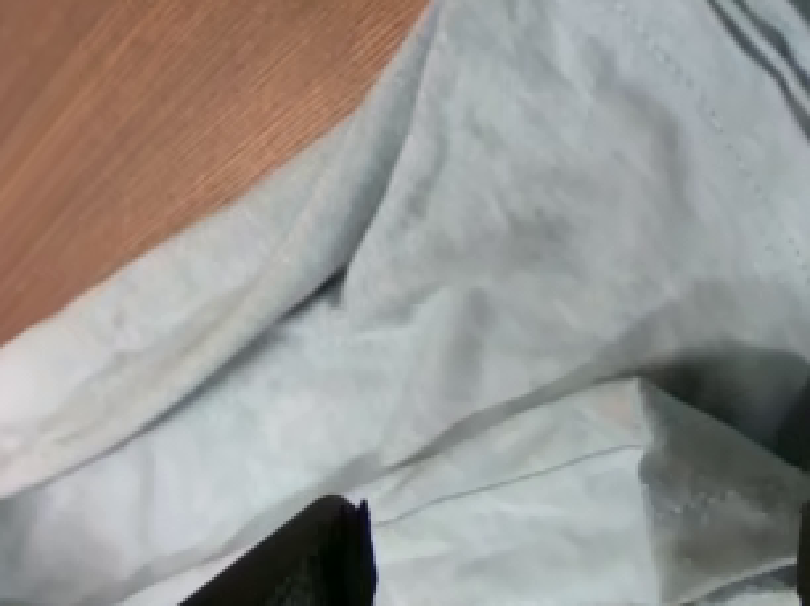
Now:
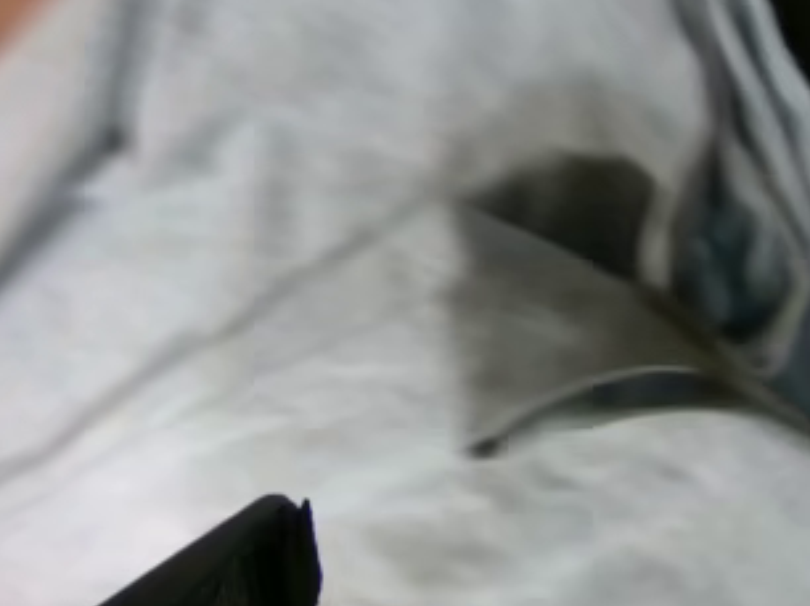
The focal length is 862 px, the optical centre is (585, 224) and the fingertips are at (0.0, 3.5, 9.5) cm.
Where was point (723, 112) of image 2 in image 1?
out of view
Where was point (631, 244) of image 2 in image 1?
[805, 437]
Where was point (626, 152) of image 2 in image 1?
[794, 349]
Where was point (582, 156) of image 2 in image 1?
[753, 348]
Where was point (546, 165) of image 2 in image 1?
[719, 352]
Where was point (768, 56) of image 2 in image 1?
out of view
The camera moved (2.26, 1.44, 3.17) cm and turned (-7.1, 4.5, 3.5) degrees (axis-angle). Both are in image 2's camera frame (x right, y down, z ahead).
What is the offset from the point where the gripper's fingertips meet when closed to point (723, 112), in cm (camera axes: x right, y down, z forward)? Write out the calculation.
In image 1: out of view, so can't triangulate
Estimated depth: about 13.7 cm
Right of the camera = (x - centre x) * depth / focal length = (723 - 585) * 13.7 / 862 = 2.2 cm
Down from the camera = (y - centre y) * depth / focal length = (112 - 224) * 13.7 / 862 = -1.8 cm
From the fingertips = (right, down, depth) - fingertips = (2.2, -1.8, 13.7) - (0.0, 3.5, 9.5) = (2.2, -5.3, 4.2) cm
Between the fingers? no
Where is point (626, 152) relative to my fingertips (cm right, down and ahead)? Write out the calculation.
In image 1: (794, 349)
Lens distortion: small
Without the rotation = (794, 349) rotated by (7.1, -4.5, -3.5) degrees = (726, 230)
Parallax in x = 726 - 626 = 100 px
Pixels from centre = 726 - 585 = 141 px
Depth = (focal length * move right - pixels from centre * move ahead) / parallax = (862 * 2.26 - 141 * 3.17) / 100 = (1948.12 - 446.97) / 100 = 1501.15 / 100 = 15.0 cm
Right of the camera = (x - centre x) * depth / focal length = (626 - 585) * 15.0 / 862 = 0.7 cm
Down from the camera = (y - centre y) * depth / focal length = (152 - 224) * 15.0 / 862 = -1.3 cm
From the fingertips = (right, down, depth) - fingertips = (0.7, -1.3, 15.0) - (0.0, 3.5, 9.5) = (0.7, -4.8, 5.5) cm
Between the fingers? no
